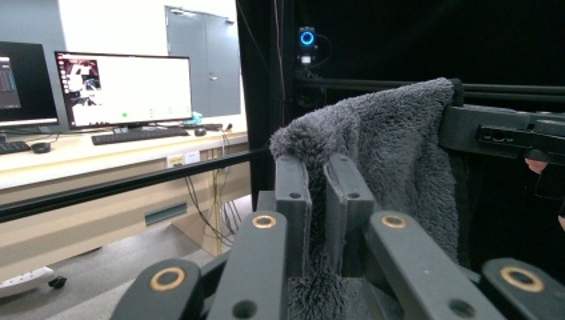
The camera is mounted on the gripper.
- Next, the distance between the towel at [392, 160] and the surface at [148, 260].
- I'd say 1.83 m.
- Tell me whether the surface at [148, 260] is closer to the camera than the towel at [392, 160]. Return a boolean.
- false
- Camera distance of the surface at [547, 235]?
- Maybe 0.84 m.
